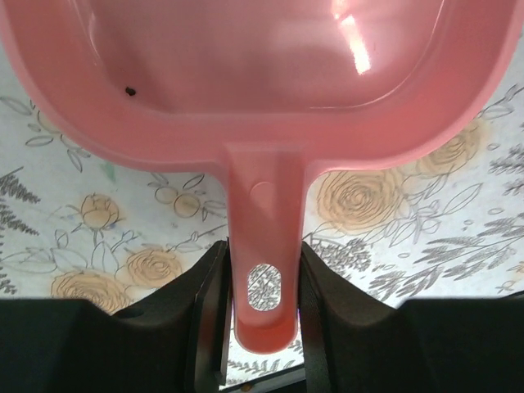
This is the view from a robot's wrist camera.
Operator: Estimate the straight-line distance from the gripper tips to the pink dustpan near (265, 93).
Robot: The straight-line distance between the gripper tips and the pink dustpan near (265, 93) is 61 millimeters.
